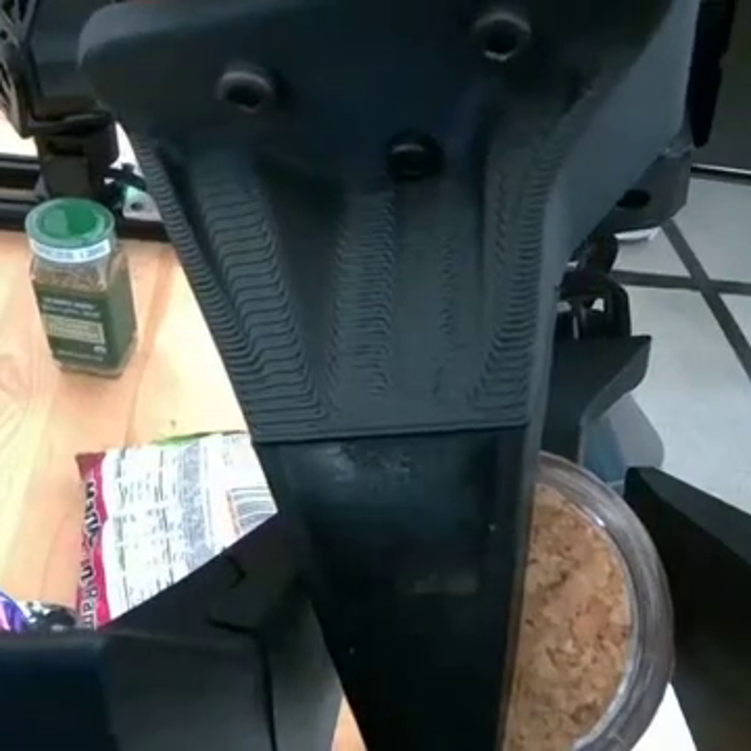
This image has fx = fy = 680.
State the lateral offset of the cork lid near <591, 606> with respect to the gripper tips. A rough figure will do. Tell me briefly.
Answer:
Should be 9 millimetres right.
